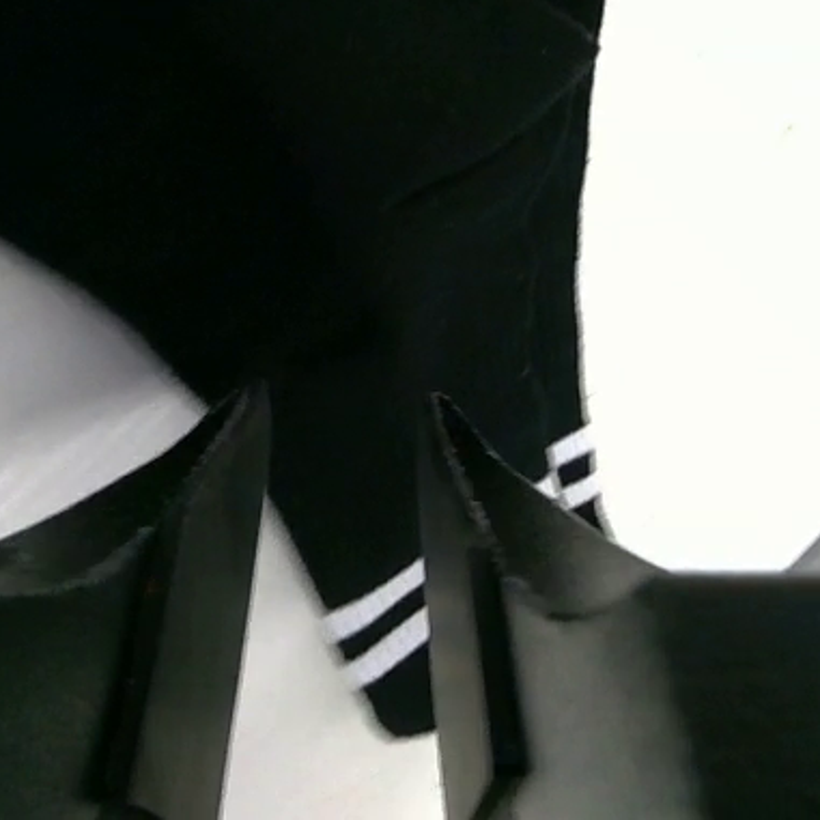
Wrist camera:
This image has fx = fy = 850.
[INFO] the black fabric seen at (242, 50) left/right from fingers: 16 mm to the left
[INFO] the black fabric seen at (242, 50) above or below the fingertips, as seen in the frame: above
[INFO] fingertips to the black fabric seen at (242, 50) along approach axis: 34 mm
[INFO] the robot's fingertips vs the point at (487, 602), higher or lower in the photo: higher
